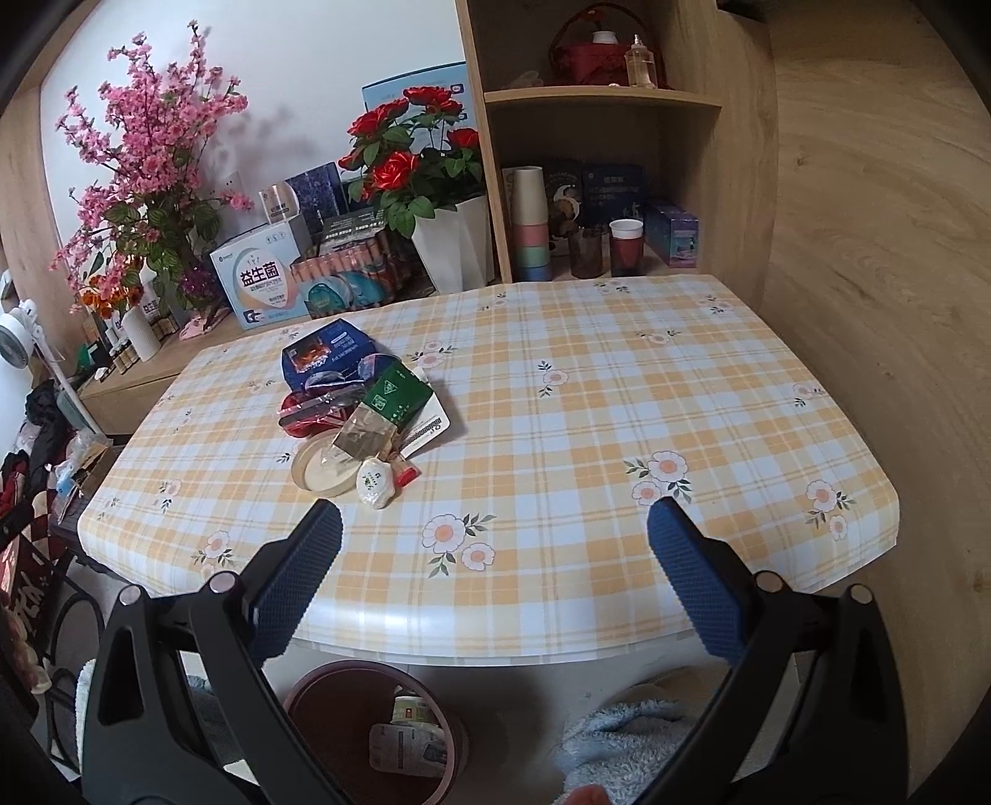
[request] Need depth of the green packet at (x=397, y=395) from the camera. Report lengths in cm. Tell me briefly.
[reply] The estimated depth of the green packet at (x=397, y=395) from the camera is 38.9 cm.
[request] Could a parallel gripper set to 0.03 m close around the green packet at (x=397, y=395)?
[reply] no
